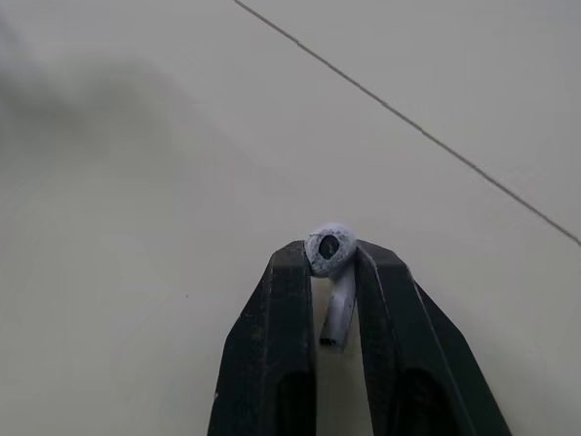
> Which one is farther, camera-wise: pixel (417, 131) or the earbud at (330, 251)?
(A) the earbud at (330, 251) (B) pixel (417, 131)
B
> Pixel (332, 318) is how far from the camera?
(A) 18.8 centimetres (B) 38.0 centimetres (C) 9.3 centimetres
C
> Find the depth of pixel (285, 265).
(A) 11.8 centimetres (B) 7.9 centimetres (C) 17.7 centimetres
B
